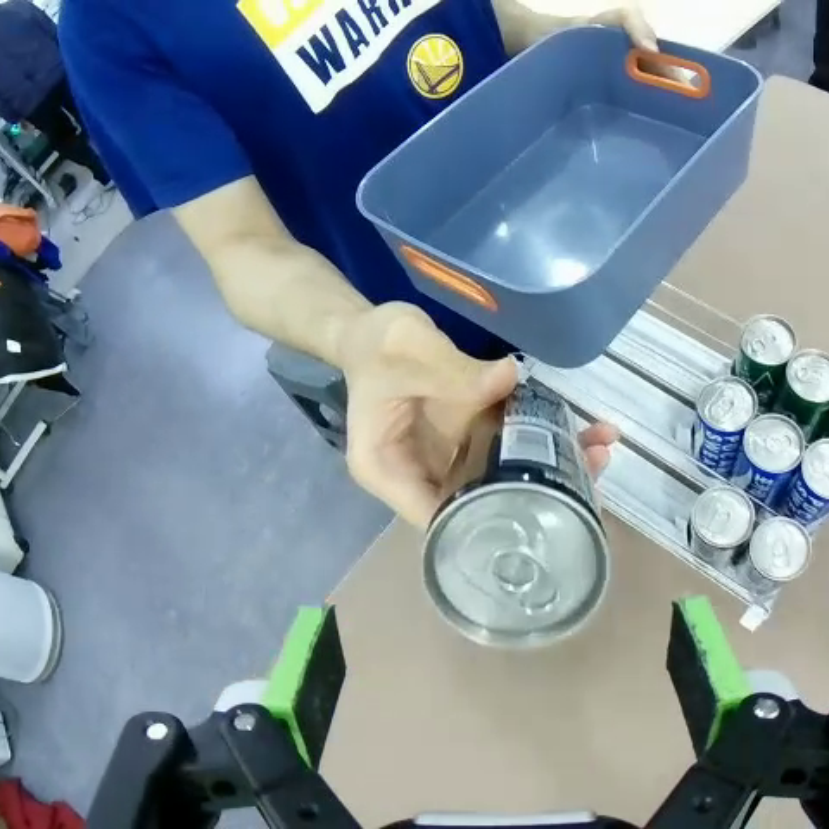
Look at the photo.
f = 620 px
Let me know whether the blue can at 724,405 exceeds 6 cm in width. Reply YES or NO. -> NO
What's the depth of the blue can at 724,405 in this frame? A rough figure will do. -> 51 cm.
